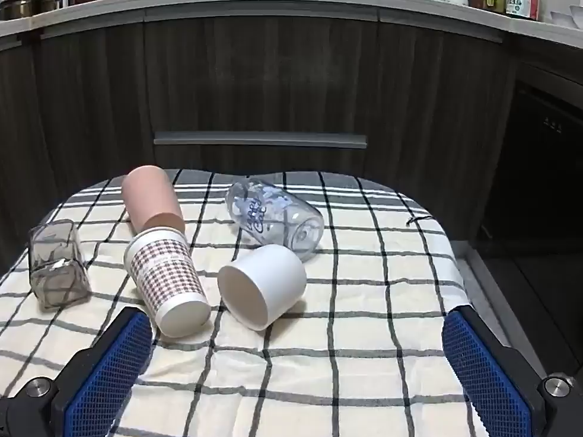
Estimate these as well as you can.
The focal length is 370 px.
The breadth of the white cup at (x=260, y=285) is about 8.4 cm.
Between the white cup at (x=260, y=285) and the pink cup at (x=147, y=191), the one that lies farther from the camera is the pink cup.
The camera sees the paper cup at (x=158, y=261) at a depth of 32.1 cm.
